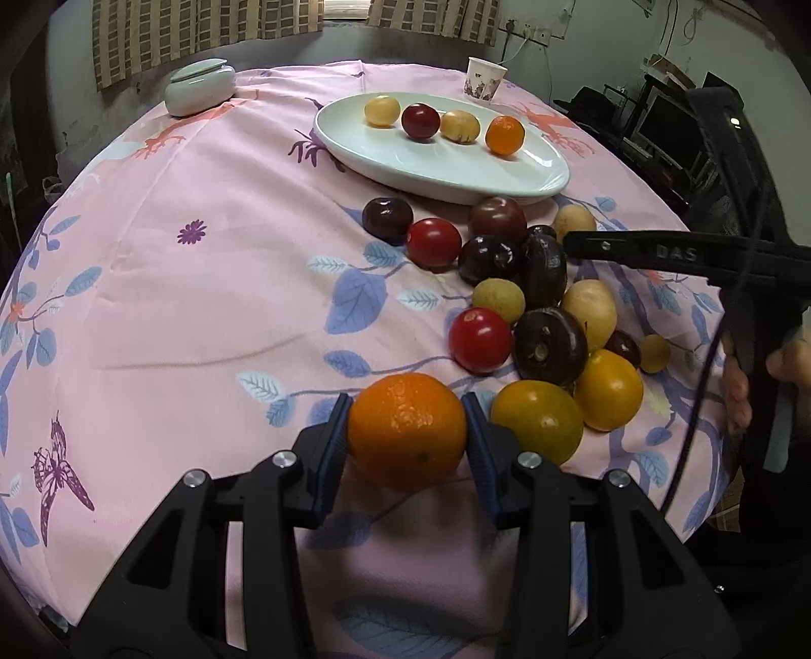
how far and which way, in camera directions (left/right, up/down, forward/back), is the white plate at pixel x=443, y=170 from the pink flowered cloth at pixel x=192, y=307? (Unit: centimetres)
right: 15.6; up: 12.7; forward: 10.6
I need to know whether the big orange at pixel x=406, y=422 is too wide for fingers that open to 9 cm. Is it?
No
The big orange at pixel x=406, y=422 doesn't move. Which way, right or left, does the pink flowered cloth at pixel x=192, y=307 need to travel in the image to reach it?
right
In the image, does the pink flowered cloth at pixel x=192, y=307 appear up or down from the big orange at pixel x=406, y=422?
up
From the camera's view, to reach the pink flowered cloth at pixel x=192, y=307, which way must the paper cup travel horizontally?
left
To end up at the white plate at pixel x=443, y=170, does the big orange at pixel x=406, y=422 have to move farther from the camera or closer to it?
farther
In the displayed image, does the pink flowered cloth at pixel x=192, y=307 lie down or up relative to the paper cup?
down
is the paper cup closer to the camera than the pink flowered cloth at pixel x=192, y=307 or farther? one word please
farther
